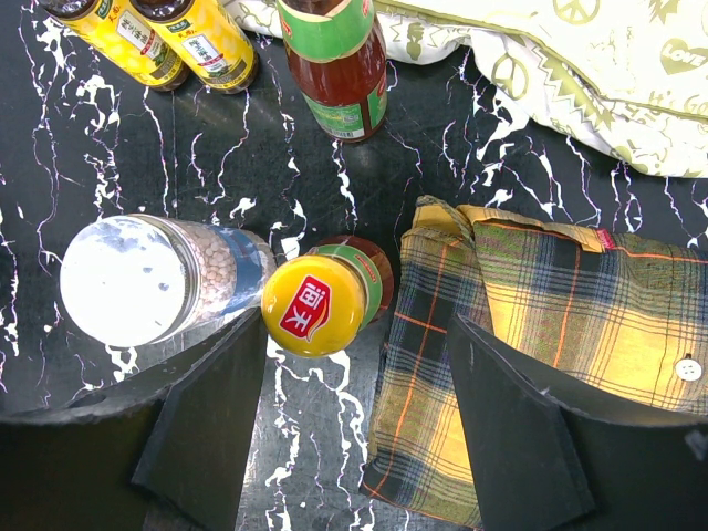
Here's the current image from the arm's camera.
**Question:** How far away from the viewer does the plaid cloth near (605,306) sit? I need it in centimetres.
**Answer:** 26.5

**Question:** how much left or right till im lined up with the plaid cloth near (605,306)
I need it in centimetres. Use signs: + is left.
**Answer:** -15.4

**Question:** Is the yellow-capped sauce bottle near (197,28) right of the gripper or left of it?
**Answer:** left

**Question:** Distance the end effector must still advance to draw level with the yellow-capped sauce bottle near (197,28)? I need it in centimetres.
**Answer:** 17.6

